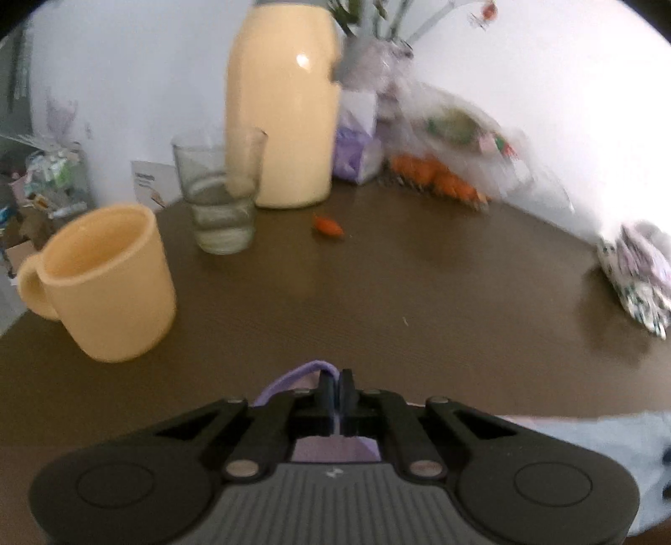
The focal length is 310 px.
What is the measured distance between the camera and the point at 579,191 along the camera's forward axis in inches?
17.69

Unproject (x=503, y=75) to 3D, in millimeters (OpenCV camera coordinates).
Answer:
(306, -417, 393)

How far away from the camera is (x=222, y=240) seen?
278mm

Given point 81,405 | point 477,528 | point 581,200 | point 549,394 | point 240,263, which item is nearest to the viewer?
point 477,528

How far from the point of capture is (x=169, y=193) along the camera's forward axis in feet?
2.956

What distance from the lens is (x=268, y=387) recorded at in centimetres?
18.9

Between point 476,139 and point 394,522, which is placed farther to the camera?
point 476,139

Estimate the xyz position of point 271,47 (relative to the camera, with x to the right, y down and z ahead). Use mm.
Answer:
(-66, -260, 231)

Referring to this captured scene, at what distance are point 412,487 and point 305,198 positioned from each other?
0.358m

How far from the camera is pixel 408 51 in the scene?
375 mm

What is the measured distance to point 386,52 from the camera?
370mm

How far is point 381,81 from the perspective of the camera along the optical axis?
405 mm

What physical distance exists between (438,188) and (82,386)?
51.5 cm

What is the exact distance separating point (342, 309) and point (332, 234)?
0.108m

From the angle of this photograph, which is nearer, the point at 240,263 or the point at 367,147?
the point at 240,263

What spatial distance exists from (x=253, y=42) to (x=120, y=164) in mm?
1055

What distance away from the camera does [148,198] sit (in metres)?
0.963

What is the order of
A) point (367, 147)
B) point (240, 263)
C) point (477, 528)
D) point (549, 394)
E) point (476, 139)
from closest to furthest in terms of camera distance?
point (477, 528) → point (549, 394) → point (240, 263) → point (476, 139) → point (367, 147)

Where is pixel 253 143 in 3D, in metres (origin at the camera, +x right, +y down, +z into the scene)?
(-0.071, -0.135, 0.232)

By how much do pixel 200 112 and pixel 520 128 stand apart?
774 mm

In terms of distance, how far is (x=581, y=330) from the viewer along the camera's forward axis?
10.74 inches

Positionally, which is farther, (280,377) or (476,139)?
(476,139)

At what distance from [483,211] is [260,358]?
43.1 cm
